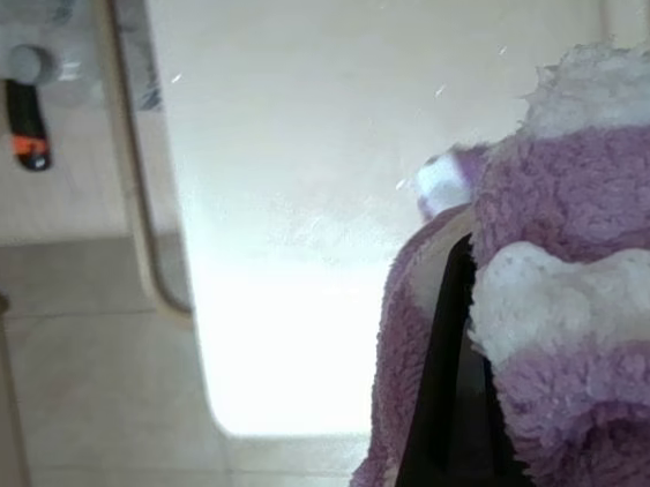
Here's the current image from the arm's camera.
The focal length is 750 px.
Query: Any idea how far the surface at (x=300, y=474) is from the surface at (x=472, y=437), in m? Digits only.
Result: 1.30
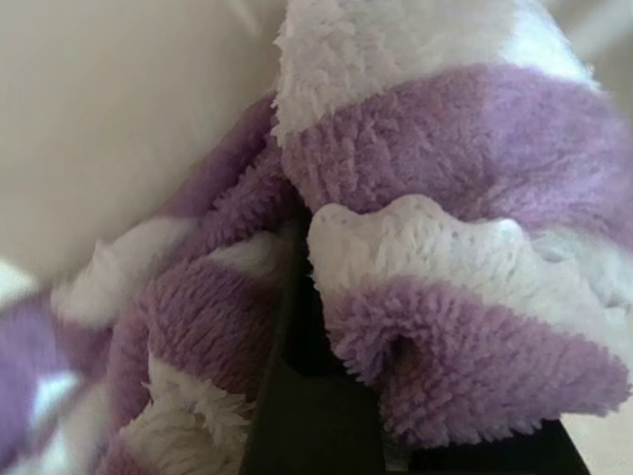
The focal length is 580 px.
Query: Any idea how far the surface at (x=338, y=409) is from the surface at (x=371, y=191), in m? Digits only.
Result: 0.03
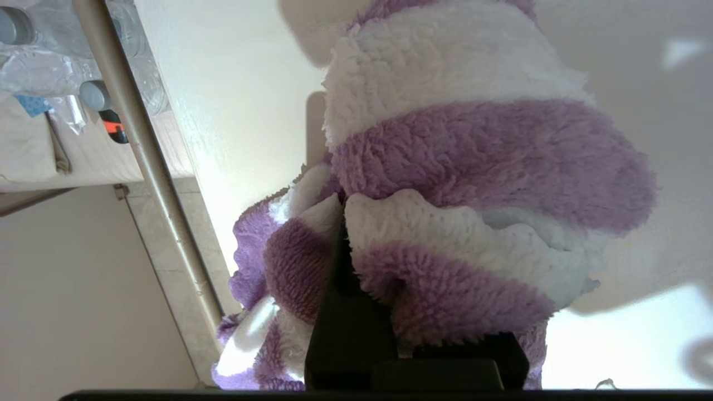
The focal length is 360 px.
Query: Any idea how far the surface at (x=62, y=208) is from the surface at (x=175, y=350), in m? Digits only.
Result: 0.70
